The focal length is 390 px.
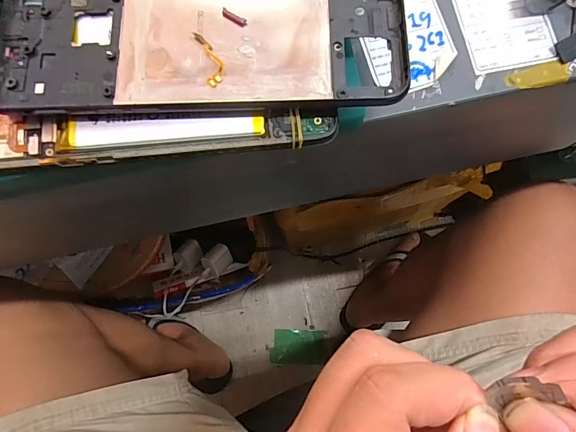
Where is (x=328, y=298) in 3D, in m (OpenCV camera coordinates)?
(0.089, 0.183, 0.863)

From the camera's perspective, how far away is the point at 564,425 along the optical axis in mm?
119

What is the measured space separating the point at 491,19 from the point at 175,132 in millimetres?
153

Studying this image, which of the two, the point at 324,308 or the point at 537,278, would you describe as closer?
the point at 537,278

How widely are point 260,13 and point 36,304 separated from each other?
15.64 inches

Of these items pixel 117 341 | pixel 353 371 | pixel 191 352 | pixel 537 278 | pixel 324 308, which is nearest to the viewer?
pixel 353 371

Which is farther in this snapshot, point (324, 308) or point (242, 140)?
point (324, 308)

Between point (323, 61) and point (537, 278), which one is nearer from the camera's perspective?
point (323, 61)

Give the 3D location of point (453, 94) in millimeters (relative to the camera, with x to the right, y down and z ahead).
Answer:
(74, -54, 172)

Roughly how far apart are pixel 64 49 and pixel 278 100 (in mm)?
85

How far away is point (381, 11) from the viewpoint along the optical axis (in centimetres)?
15.0

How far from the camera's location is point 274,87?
145 millimetres

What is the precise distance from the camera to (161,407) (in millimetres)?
386

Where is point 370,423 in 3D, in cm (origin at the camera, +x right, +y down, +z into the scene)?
(2.5, 6.3, 11.8)

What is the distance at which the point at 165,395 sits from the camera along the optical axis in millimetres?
398

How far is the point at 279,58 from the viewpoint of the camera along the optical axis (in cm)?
14.7

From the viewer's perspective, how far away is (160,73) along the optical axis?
14.6 cm

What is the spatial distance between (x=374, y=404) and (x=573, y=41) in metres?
0.18

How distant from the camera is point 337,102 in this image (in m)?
0.14

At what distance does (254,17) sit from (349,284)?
77.0cm

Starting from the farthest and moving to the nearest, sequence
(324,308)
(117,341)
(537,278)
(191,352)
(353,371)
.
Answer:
(324,308) → (191,352) → (117,341) → (537,278) → (353,371)

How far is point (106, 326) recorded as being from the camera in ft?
1.69

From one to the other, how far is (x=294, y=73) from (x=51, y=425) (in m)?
0.38
